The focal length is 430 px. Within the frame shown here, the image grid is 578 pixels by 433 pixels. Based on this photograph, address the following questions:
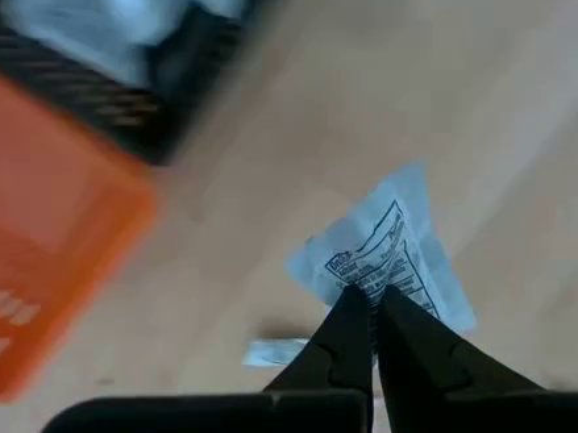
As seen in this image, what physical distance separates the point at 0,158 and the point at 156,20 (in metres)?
0.095

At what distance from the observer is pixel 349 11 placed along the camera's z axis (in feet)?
0.634

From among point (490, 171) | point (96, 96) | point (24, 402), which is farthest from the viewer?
point (24, 402)

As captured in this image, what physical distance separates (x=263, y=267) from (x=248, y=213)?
0.104 feet

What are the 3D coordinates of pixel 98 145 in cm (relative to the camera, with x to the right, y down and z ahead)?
(-6.4, -2.4, 15.1)

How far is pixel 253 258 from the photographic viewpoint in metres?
0.229

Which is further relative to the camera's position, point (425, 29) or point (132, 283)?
point (132, 283)

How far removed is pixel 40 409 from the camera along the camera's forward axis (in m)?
0.249

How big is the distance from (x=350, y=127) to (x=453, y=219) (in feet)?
0.259

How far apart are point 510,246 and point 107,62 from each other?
0.225m

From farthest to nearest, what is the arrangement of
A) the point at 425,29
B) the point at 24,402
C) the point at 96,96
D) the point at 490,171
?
1. the point at 24,402
2. the point at 490,171
3. the point at 425,29
4. the point at 96,96

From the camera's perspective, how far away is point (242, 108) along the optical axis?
20.3 centimetres

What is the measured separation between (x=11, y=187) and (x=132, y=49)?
0.286ft

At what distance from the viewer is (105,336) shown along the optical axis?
23.8 cm

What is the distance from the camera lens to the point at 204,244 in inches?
8.84

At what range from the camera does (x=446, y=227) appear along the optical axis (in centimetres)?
23.2

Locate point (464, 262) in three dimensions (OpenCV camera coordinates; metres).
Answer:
(0.102, 0.027, 0.240)

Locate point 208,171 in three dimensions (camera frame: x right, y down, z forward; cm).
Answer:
(-3.8, -2.2, 21.2)

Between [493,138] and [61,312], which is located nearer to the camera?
[61,312]

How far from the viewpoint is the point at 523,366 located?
0.269m

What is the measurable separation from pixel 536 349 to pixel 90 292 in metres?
0.265

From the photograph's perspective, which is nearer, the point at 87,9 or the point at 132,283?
the point at 87,9

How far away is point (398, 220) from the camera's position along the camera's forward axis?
0.100m
